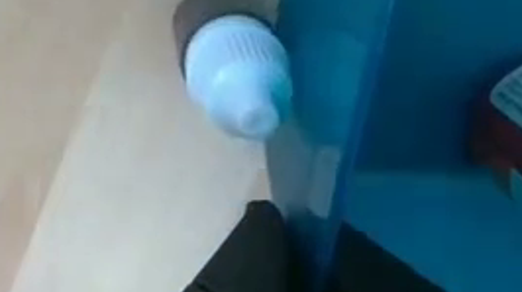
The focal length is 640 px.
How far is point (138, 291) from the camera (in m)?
0.160
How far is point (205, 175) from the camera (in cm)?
14.9
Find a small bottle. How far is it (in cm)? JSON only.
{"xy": [232, 53], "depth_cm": 11.3}
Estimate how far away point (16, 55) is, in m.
0.130
